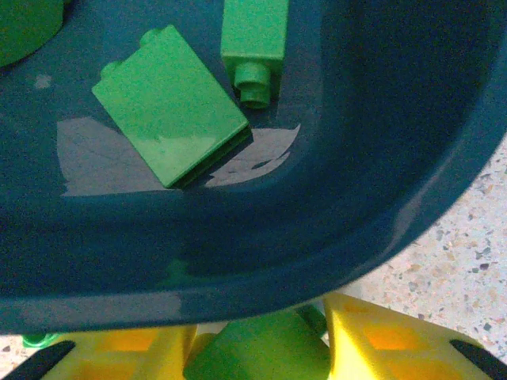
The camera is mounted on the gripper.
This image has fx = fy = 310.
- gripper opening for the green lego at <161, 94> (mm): 39
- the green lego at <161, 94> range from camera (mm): 88
